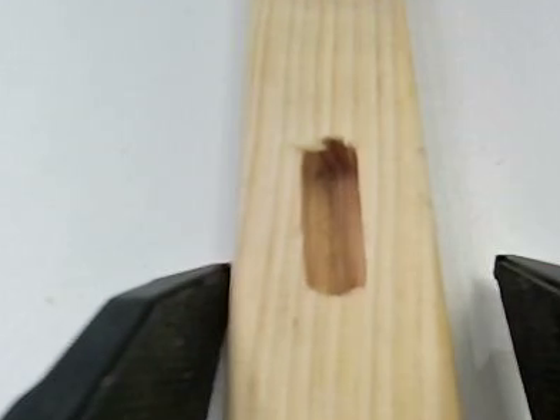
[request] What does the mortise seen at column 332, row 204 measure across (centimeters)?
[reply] I'd say 1.2 centimeters.
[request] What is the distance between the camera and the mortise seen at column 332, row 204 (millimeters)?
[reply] Maybe 91 millimeters.
